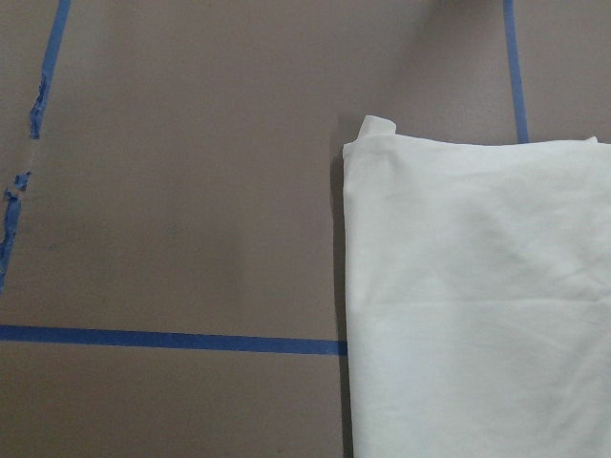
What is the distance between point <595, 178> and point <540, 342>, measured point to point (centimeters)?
Approximately 15.3 centimeters
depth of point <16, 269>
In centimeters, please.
Approximately 30.6 centimeters
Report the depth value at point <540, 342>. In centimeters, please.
Approximately 32.6 centimeters
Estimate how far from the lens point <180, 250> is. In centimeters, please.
Approximately 32.1 centimeters
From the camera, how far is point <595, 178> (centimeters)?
Approximately 37.5 centimeters
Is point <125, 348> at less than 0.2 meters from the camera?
No
